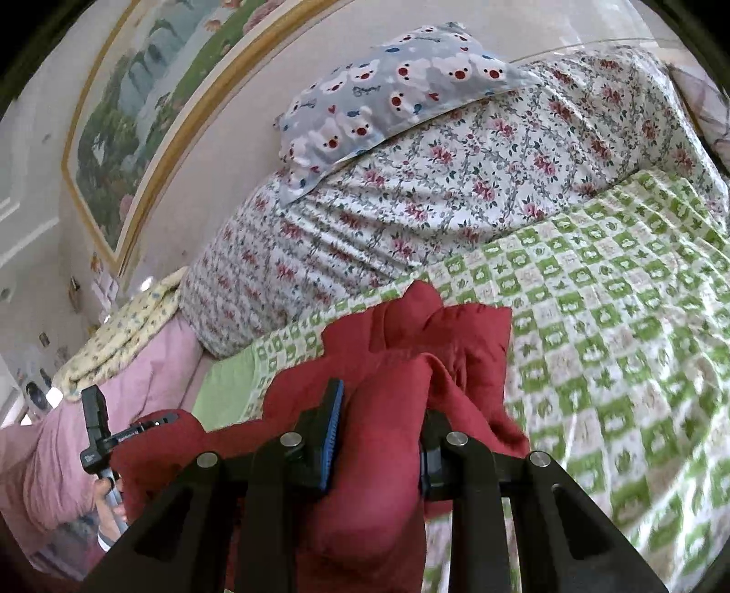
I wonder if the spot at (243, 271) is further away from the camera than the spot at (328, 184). yes
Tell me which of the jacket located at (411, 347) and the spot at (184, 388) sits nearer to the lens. the jacket located at (411, 347)
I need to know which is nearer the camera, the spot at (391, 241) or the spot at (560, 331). the spot at (560, 331)
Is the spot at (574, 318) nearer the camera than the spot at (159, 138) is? yes
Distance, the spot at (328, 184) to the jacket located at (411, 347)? approx. 392 mm
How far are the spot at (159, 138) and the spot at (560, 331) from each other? approx. 1320 mm
